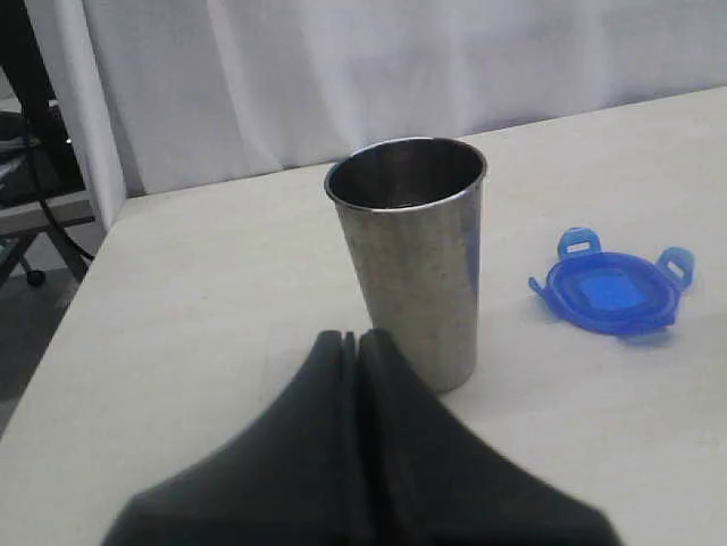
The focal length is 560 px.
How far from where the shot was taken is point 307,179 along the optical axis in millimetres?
657

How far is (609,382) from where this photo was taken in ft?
1.117

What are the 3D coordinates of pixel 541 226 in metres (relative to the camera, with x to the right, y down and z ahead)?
(0.158, -0.018, 0.492)

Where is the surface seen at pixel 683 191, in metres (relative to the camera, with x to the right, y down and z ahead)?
(0.285, -0.049, 0.500)

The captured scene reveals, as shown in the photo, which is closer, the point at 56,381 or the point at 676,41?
the point at 56,381

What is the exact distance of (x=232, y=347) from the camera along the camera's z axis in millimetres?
425

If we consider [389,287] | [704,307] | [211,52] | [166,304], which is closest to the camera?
[389,287]

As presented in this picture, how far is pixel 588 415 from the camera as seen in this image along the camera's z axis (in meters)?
0.323

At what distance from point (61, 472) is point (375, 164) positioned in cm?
27.4

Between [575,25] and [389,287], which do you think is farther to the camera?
[575,25]

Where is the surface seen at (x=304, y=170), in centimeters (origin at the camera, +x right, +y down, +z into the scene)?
(-6.9, -9.4, 67.9)

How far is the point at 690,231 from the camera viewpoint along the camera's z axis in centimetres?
45.2

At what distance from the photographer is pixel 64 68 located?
56.9cm

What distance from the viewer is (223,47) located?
23.75 inches

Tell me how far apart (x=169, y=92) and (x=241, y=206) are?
147 mm

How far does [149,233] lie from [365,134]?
0.274 meters

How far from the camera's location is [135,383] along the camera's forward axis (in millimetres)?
411

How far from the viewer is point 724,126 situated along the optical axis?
588 mm

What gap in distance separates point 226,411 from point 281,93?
38.9cm

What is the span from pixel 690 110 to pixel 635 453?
1.570 ft

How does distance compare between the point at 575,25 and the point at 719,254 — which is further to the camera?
the point at 575,25

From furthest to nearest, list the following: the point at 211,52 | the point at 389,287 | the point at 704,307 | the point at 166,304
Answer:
the point at 211,52, the point at 166,304, the point at 704,307, the point at 389,287

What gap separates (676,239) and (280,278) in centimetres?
32.6
